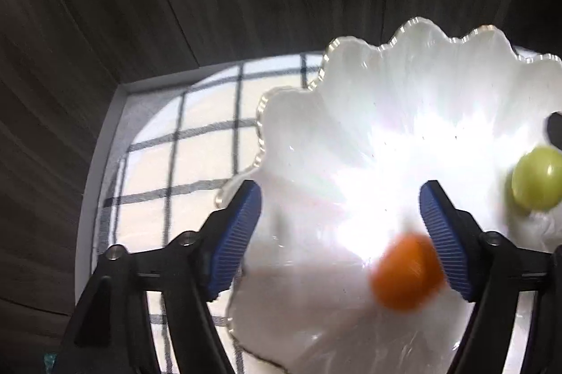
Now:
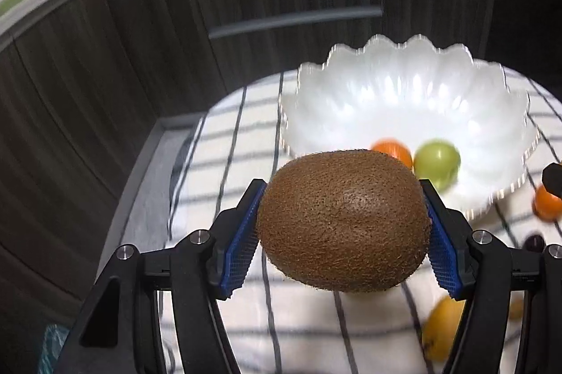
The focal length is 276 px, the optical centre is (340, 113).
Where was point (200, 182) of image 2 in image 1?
hidden
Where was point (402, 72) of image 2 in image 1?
[452, 86]
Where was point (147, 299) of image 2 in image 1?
on the gripper
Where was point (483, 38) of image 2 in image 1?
out of view
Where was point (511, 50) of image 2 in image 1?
[542, 20]
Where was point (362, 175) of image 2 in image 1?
moved
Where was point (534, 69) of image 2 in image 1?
out of view
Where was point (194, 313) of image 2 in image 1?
on the gripper
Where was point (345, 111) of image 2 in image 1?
[351, 168]
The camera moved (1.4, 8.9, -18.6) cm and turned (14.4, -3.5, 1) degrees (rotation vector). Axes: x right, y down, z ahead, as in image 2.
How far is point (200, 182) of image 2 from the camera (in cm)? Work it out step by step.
In image 1: hidden, so can't triangulate
Depth by eye ≈ 29.8 cm
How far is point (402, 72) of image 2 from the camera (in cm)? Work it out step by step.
In image 1: (452, 86)
Lens distortion: too large to triangulate
Depth by eye ≈ 39.0 cm
